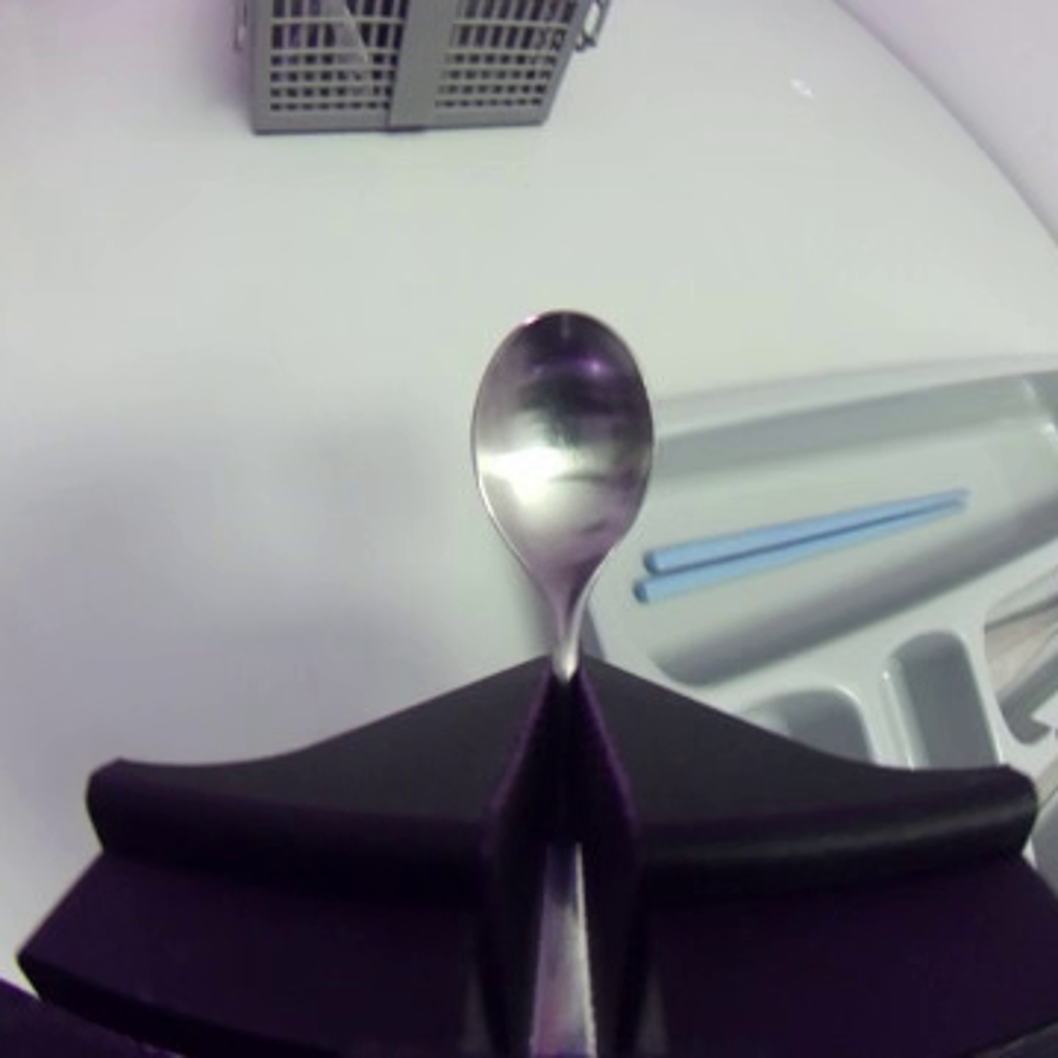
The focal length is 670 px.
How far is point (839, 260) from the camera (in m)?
0.32
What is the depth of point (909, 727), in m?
0.21
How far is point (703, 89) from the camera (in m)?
0.36
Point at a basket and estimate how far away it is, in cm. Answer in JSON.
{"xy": [368, 63], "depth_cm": 22.8}
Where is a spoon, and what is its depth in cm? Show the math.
Pixel: (562, 407)
Endpoints: (483, 498), (642, 498)
Span in the image = 642 - 483 = 159 px
Actual span ≈ 2.3 cm
Depth = focal length · actual span / span in the image = 670 · 2.3 / 159 = 9.7 cm
